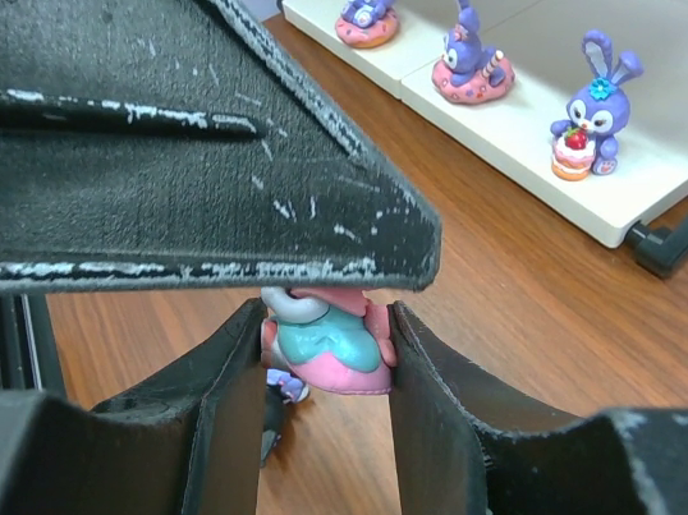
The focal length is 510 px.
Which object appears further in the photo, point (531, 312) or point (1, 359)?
point (1, 359)

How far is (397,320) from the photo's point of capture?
0.125 meters

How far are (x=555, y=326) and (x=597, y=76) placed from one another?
6.13 inches

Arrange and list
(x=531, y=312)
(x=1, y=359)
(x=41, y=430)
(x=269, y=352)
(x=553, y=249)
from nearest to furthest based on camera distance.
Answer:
(x=41, y=430) → (x=269, y=352) → (x=531, y=312) → (x=553, y=249) → (x=1, y=359)

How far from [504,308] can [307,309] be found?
0.243m

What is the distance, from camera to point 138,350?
1.192ft

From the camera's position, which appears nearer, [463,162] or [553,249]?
[553,249]

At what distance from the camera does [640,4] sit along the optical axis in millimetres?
442

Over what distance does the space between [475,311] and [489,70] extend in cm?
18.7

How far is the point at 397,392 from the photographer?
11.6cm

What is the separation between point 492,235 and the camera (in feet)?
1.184

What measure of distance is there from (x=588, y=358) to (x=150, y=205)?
0.955ft

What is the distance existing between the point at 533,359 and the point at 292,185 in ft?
0.878

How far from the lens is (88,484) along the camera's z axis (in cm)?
4.4

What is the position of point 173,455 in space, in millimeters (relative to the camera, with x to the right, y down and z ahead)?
(-19, 22, 56)

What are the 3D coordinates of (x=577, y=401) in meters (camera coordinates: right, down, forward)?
(0.131, 0.081, 0.285)

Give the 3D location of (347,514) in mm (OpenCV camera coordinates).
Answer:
(2, 140, 273)

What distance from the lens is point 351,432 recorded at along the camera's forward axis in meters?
0.299

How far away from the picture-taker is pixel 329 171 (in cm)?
7.7

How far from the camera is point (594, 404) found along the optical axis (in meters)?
0.282

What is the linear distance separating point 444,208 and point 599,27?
0.740 feet

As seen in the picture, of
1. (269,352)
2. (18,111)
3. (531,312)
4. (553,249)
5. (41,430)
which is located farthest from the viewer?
(553,249)
